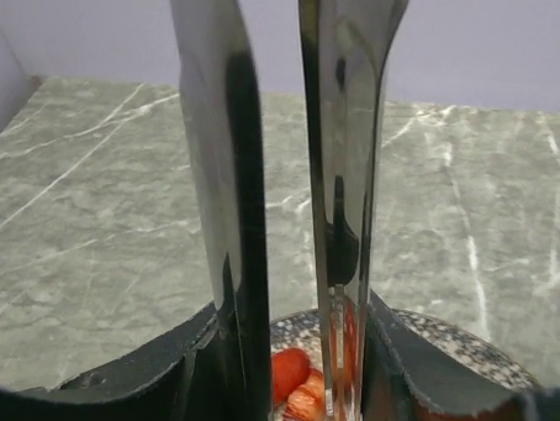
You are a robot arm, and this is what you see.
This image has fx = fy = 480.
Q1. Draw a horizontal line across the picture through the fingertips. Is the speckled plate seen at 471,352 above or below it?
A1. Below.

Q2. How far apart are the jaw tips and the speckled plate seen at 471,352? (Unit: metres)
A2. 0.196 m.

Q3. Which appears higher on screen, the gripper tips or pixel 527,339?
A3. The gripper tips.

